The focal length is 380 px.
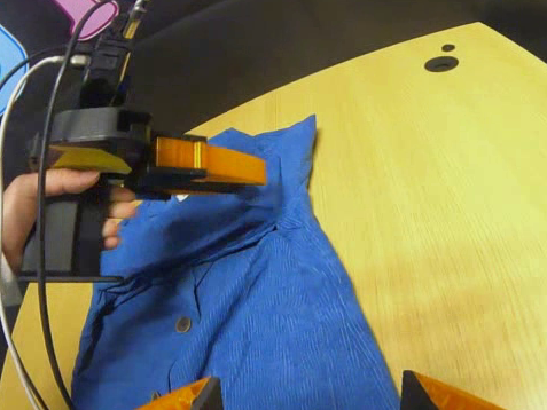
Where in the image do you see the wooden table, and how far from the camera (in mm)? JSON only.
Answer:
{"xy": [541, 197], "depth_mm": 263}

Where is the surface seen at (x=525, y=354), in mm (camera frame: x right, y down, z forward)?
(173, 114, 190)

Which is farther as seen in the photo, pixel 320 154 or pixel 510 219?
pixel 320 154

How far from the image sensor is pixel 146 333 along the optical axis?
40.8cm

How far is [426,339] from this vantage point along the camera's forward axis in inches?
9.45

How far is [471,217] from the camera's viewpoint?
292mm

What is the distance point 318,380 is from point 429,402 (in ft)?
0.57

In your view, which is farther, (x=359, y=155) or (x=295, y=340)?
(x=359, y=155)

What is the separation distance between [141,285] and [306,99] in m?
0.43

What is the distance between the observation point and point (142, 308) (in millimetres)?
443

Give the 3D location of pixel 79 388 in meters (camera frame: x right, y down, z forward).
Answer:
(-0.277, 0.277, 0.398)

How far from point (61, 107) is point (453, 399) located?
0.87 metres

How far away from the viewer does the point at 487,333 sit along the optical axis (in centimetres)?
21.7

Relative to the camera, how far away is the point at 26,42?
54.0 cm

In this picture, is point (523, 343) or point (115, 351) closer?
point (523, 343)

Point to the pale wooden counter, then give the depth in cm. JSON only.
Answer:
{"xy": [541, 242], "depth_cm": 23.9}

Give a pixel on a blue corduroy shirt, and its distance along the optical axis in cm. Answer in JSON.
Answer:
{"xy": [266, 357], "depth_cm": 29.5}

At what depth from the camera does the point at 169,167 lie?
271 millimetres

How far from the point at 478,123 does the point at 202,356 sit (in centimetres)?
41.2

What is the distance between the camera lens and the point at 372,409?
0.22 metres
